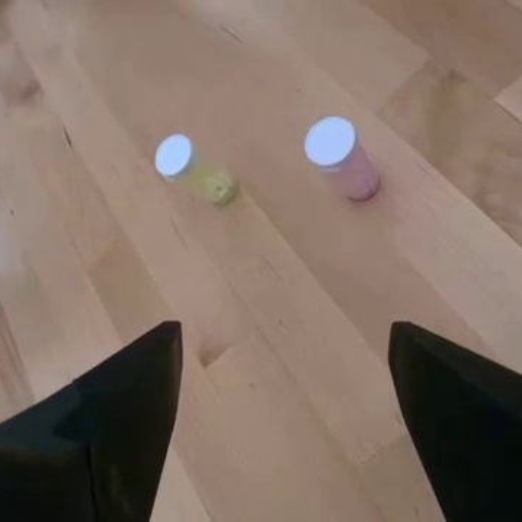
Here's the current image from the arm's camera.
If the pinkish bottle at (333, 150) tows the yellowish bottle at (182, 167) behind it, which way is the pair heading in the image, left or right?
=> right
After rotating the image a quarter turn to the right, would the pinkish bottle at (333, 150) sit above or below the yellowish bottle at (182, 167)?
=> below
